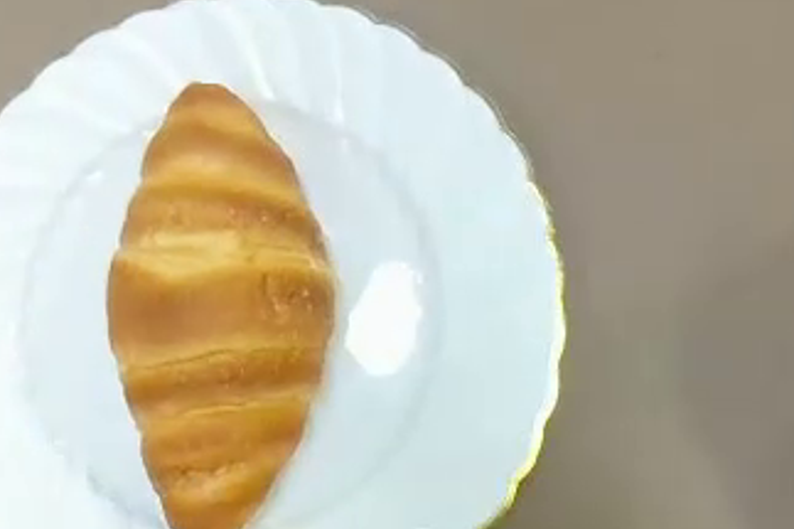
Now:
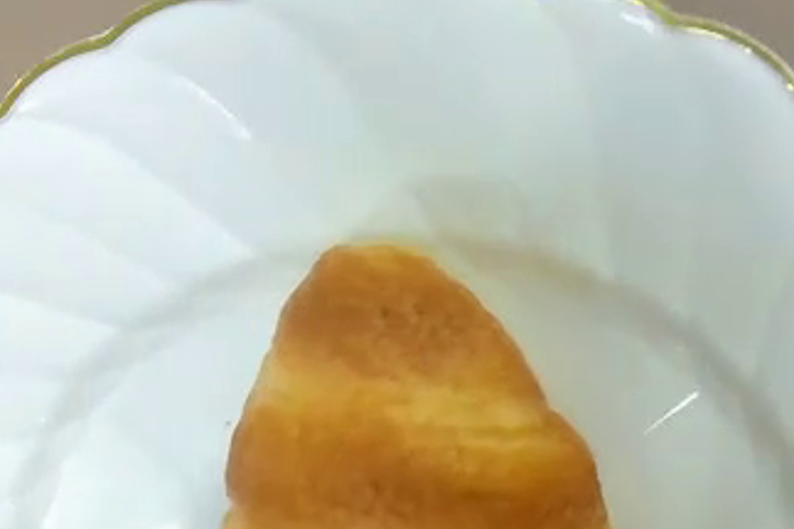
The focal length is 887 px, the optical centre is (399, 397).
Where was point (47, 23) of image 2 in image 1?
[90, 32]
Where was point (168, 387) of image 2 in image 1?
[124, 170]
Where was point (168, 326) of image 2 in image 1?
[127, 142]
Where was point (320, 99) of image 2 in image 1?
[197, 46]
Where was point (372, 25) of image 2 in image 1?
[217, 17]
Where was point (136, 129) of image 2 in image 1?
[124, 60]
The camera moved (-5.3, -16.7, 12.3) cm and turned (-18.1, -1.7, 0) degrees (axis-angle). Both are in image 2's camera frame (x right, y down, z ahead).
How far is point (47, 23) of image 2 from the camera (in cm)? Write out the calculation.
Same point in image 1: (90, 32)
Lens distortion: too large to triangulate
Depth by eye ≈ 12.8 cm
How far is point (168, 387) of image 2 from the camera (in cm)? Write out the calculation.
Same point in image 1: (124, 170)
Lens distortion: too large to triangulate
Depth by eye ≈ 13.7 cm
